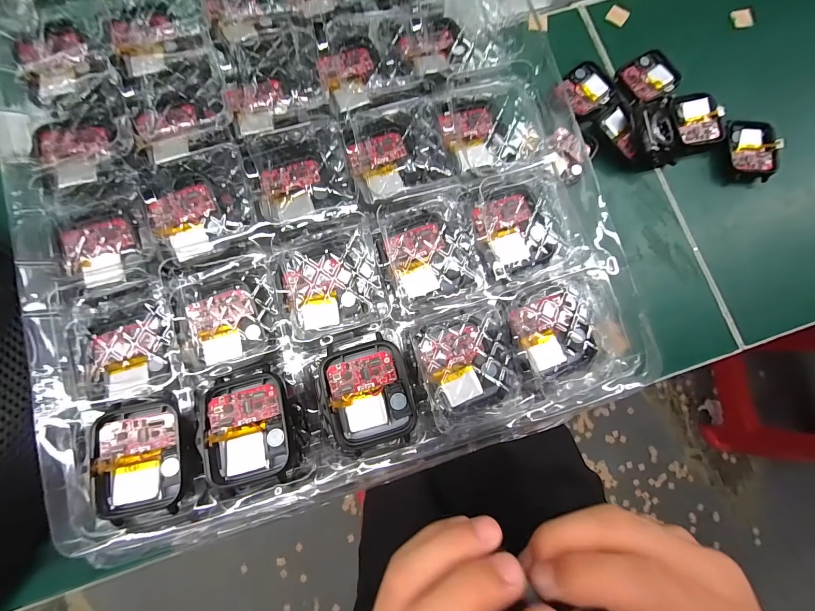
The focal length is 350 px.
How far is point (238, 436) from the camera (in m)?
0.147
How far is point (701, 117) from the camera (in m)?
0.261
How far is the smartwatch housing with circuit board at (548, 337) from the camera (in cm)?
16.6
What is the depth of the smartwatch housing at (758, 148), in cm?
26.0
